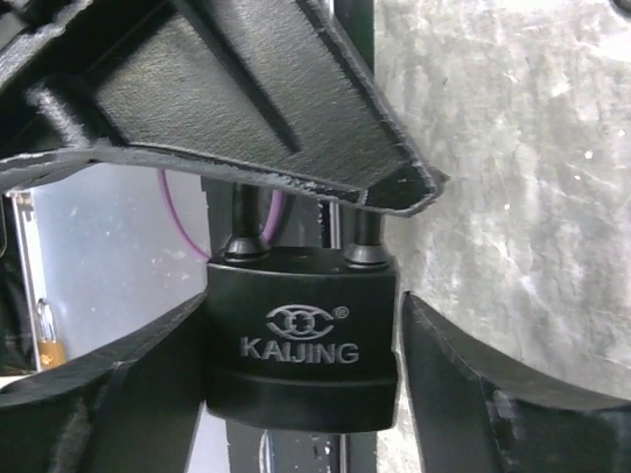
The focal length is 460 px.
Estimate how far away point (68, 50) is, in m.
0.097
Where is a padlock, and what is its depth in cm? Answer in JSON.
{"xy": [300, 358], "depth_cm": 12.1}
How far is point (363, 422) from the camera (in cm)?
12.5
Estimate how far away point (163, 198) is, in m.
0.420
